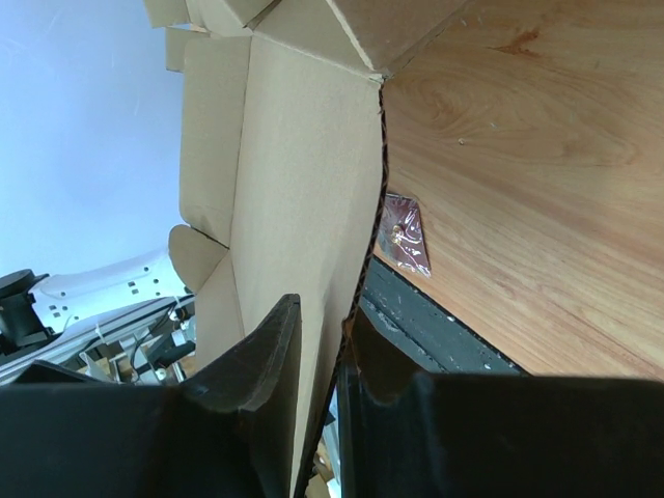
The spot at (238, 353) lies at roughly 9.0cm from the camera.
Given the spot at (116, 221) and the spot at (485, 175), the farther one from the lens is the spot at (116, 221).
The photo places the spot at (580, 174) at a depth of 20.5cm.
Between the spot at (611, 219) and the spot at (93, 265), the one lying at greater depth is the spot at (93, 265).
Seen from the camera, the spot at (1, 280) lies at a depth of 54.5cm.
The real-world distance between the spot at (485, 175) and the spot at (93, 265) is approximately 76.6cm.
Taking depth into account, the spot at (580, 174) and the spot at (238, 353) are 18.4cm apart.
